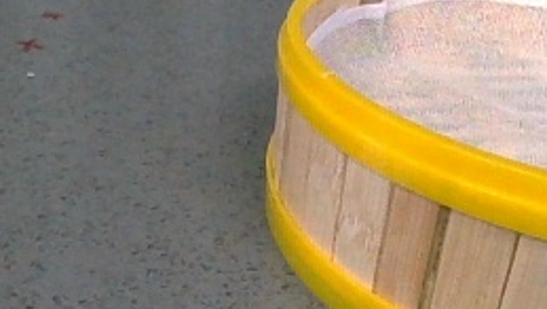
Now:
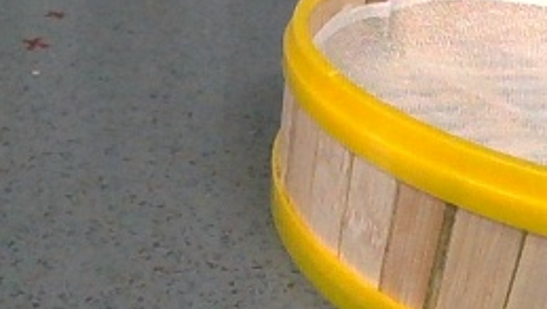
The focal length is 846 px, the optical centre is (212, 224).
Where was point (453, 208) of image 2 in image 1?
[446, 210]
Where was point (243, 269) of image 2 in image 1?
[238, 271]
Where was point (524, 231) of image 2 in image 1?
[518, 233]
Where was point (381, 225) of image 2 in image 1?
[374, 227]
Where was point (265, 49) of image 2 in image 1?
[260, 50]
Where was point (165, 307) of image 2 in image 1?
out of view
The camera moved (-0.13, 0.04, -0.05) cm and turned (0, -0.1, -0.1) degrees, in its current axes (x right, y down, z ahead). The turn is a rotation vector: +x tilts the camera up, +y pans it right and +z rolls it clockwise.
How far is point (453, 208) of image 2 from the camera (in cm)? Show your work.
Same point in image 1: (446, 210)
Lens distortion: small
Corrected for the turn = (446, 210) rotated by (0, 0.1, 0.1) degrees = (448, 210)
Parallax in x = 448 - 453 = -5 px, too small to triangulate
Depth by eye ≈ 21.3 cm
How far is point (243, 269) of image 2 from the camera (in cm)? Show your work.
Same point in image 1: (238, 271)
Lens distortion: small
Corrected for the turn = (238, 271) rotated by (0, 0.1, 0.1) degrees = (239, 271)
Parallax in x = 239 - 243 = -4 px, too small to triangulate
Depth by eye ≈ 27.3 cm
